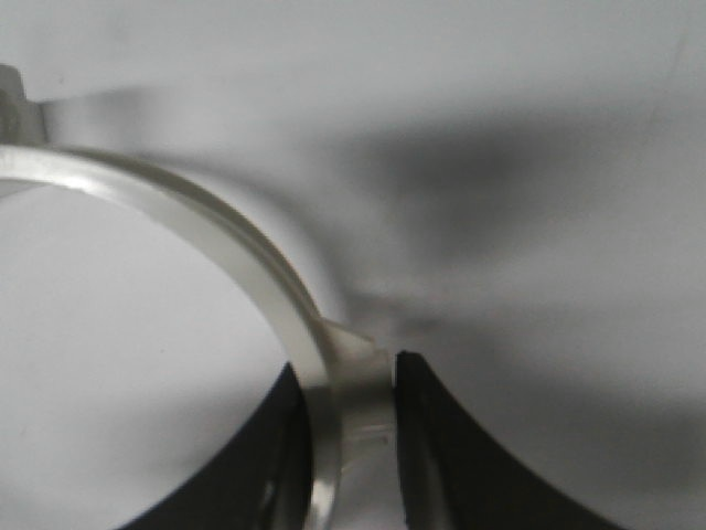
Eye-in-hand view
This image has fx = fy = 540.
Input: In this picture, how far from the camera is the surface at x=375, y=53?
Output: The camera is separated from the surface at x=375, y=53 by 13.2 centimetres.
Input: Depth reading at the surface at x=655, y=151?
Output: The distance from the camera to the surface at x=655, y=151 is 13.1 centimetres.
Input: The surface at x=134, y=381 is how far from the camera?
Output: The surface at x=134, y=381 appears at a camera distance of 14.3 centimetres.
Input: Find the distance between the surface at x=212, y=423 and the camera.
Output: The surface at x=212, y=423 appears at a camera distance of 14.2 centimetres.
Input: How far from the camera would you say the surface at x=338, y=117 is?
Output: The photo places the surface at x=338, y=117 at a depth of 13.4 centimetres.
